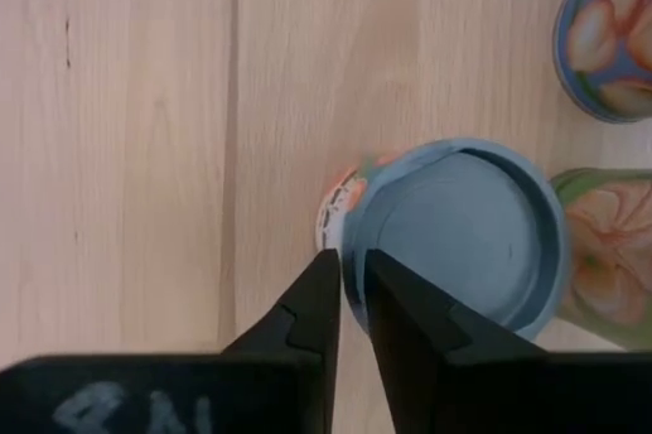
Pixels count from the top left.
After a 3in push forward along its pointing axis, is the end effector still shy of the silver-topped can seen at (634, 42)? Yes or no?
No.

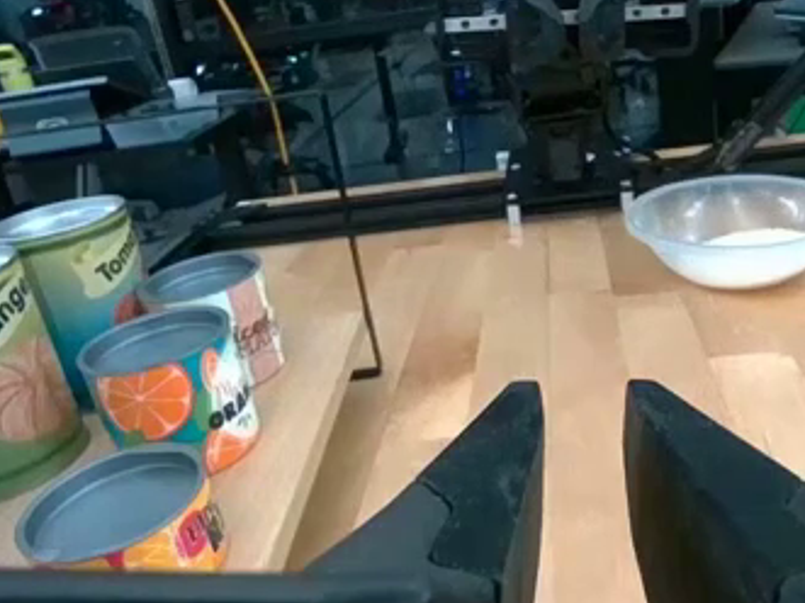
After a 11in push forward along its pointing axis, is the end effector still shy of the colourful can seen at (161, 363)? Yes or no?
No.

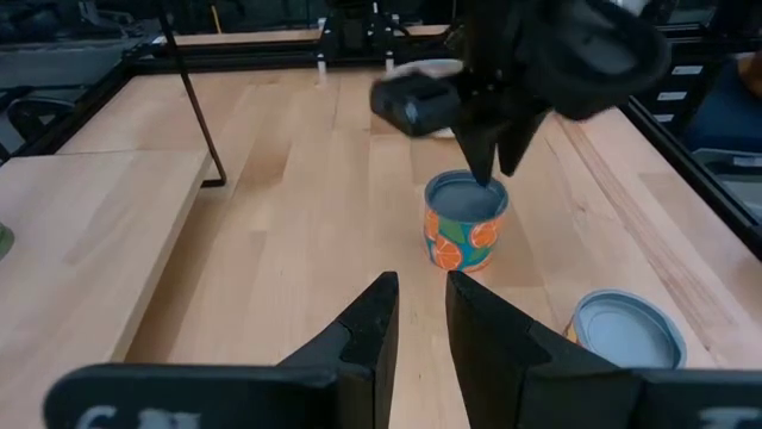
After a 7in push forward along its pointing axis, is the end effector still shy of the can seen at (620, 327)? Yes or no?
No.

